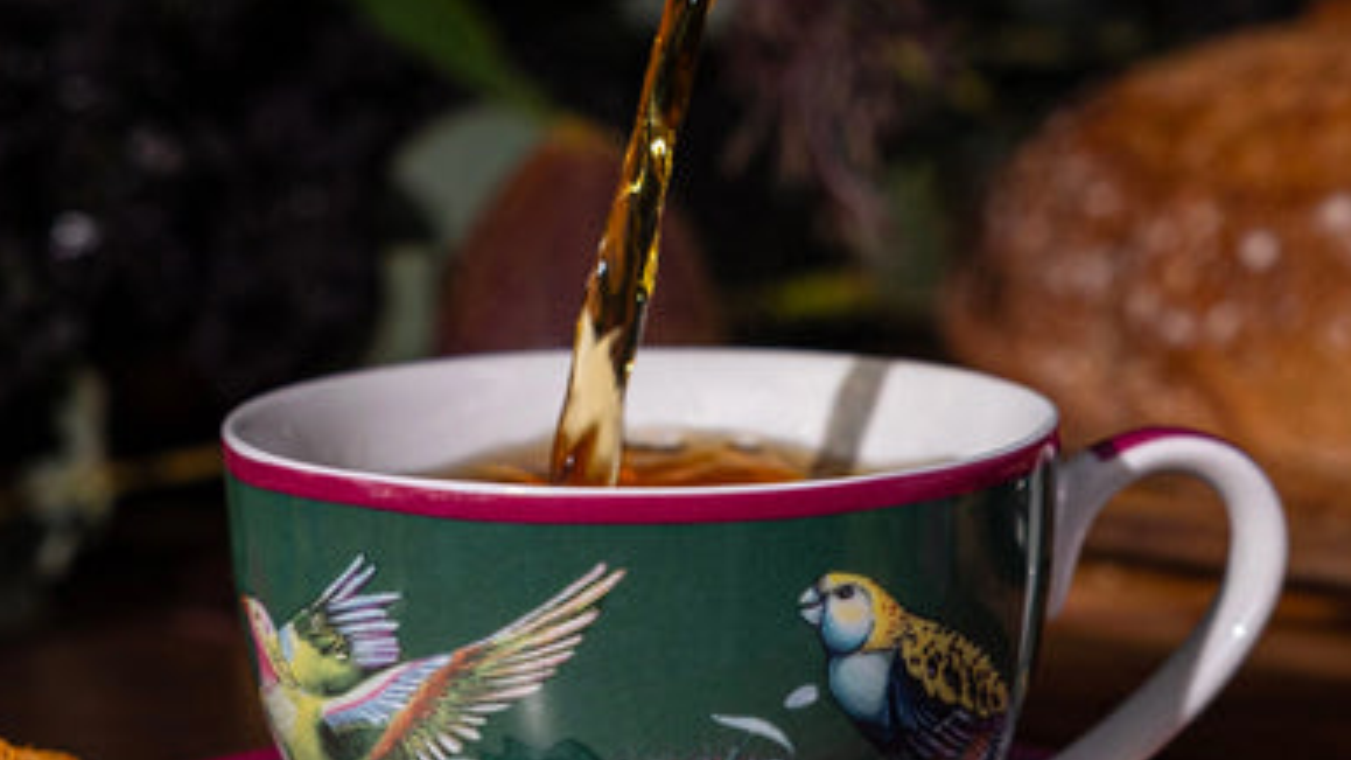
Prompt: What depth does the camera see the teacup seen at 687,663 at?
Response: 434mm

